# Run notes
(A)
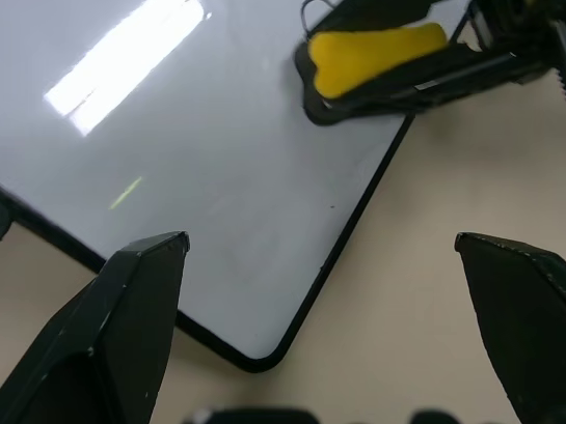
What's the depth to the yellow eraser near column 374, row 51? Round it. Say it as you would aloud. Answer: Fifteen centimetres
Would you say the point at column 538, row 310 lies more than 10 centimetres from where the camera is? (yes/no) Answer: No
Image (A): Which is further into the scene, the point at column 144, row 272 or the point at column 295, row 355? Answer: The point at column 295, row 355
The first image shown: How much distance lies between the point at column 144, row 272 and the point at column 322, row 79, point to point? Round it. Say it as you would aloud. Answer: Ten centimetres
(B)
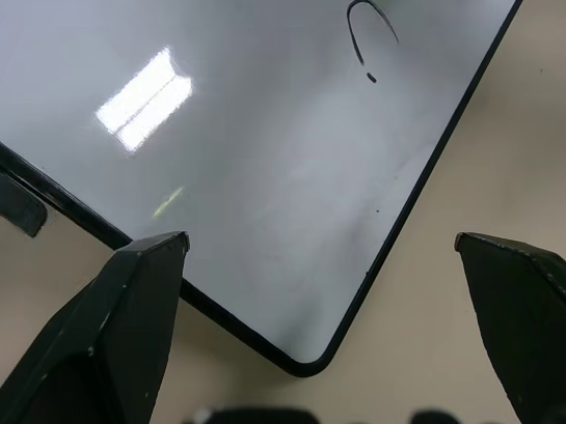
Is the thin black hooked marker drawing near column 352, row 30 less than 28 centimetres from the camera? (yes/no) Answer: Yes
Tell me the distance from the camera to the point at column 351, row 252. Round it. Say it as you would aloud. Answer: Fifteen centimetres
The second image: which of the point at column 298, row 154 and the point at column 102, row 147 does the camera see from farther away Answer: The point at column 298, row 154
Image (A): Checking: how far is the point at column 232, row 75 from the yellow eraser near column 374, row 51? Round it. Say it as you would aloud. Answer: Five centimetres
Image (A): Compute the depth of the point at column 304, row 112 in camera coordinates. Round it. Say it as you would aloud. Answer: Sixteen centimetres
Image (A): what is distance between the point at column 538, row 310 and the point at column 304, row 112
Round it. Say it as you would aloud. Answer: Eleven centimetres
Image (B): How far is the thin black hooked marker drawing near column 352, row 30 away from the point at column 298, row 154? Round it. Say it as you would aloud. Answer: Six centimetres
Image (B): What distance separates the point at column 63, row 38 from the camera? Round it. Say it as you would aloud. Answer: Eleven centimetres
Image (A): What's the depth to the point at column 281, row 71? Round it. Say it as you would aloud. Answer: Sixteen centimetres
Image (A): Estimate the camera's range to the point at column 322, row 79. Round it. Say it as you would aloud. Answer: Fifteen centimetres
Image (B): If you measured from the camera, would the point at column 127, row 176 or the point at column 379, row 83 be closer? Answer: The point at column 127, row 176
